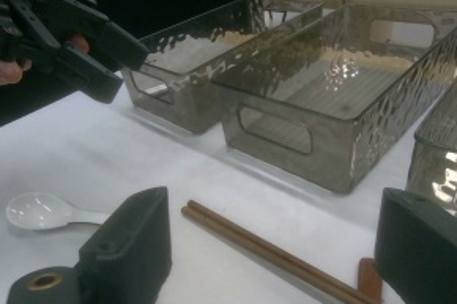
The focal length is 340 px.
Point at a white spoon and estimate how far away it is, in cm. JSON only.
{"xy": [37, 211], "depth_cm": 32.4}
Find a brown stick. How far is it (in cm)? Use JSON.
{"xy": [194, 211], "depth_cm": 30.1}
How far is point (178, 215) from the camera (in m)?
0.310
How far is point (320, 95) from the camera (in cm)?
43.0
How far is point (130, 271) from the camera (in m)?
0.069
